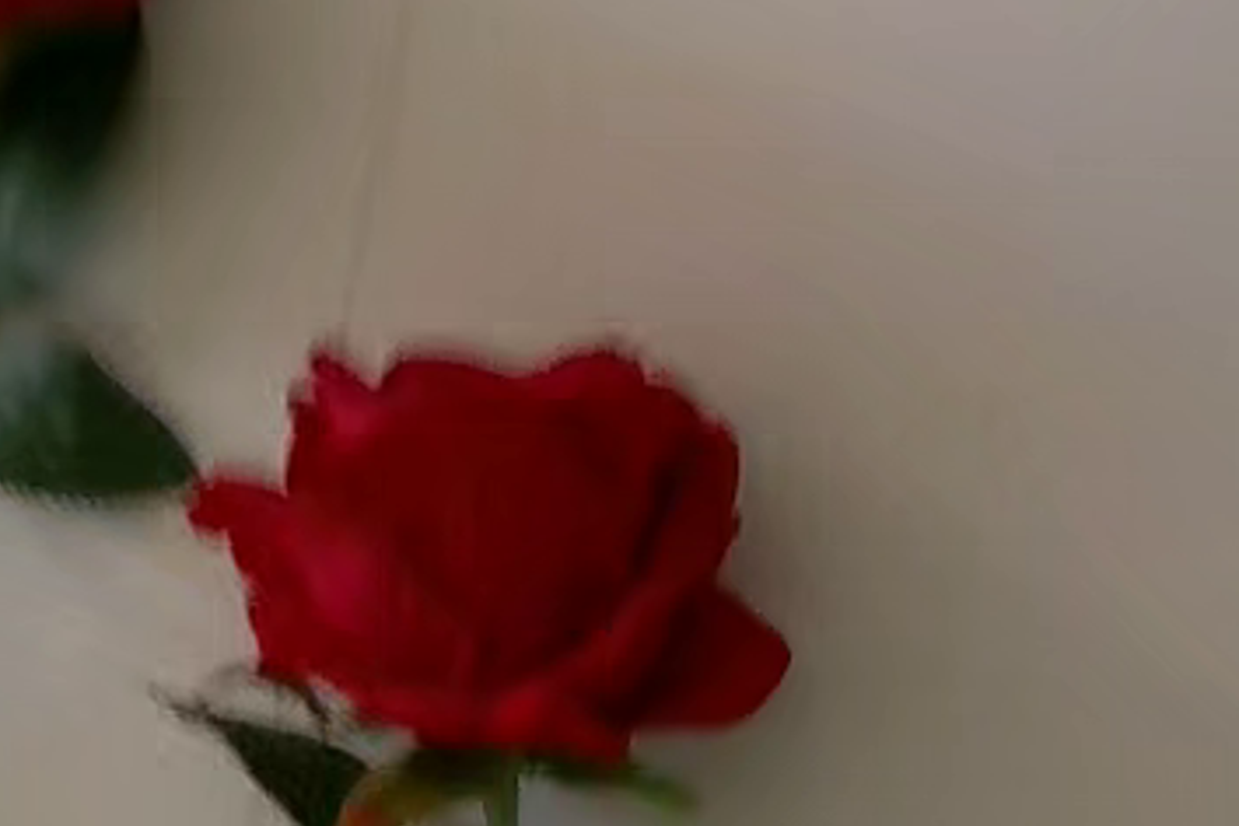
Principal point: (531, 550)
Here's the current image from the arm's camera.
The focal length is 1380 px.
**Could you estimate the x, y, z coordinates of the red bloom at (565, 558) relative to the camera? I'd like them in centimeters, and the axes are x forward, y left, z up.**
(18.8, -0.5, -0.1)

